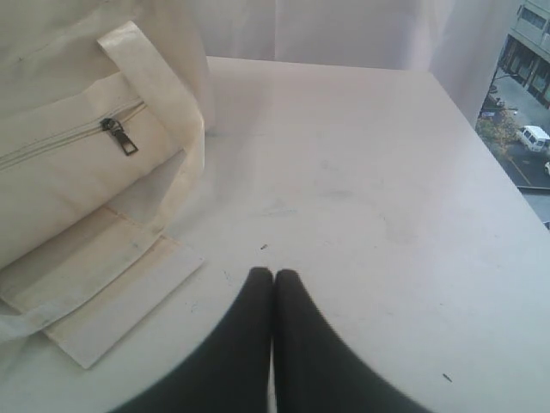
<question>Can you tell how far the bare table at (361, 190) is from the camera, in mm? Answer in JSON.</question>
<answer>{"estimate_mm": 420}</answer>
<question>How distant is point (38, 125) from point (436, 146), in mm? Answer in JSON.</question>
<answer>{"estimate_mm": 408}</answer>
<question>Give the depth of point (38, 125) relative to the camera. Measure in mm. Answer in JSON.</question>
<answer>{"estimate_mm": 303}</answer>
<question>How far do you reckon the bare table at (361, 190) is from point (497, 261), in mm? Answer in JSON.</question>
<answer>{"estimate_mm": 132}</answer>
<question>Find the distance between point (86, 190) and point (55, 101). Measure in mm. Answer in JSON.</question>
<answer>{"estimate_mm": 68}</answer>
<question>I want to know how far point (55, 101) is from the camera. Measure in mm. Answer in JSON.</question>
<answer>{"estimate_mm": 312}</answer>
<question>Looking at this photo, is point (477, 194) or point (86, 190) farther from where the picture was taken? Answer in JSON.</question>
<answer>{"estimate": "point (477, 194)"}</answer>
